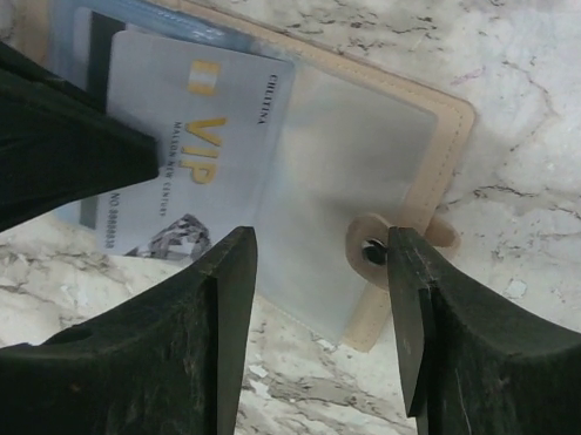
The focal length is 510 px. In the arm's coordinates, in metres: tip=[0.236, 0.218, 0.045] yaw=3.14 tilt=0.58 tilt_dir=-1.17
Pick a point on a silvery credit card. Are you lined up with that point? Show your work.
Silvery credit card: at (195, 94)
Where the gripper would land: (350, 194)
Error right in the picture ~ -0.049 m
Error up in the picture ~ 0.037 m
Picture right, in the arm's axes = (cos(yaw), sin(yaw)) = (cos(3.14), sin(3.14)) = (-1.000, 0.002)
Picture up, in the arm's axes = (-sin(yaw), cos(yaw)) = (-0.002, -1.000)
Move = error right * picture right + error up * picture up = -0.049 * (-1.000, 0.002) + 0.037 * (-0.002, -1.000) = (0.049, -0.037) m
New position = tip + move = (0.236, 0.218) + (0.049, -0.037) = (0.285, 0.181) m
Length of the move = sqrt(0.049**2 + (-0.037)**2) = 0.061 m
Lined up (within 0.02 m)? 0.061 >= 0.02, so no
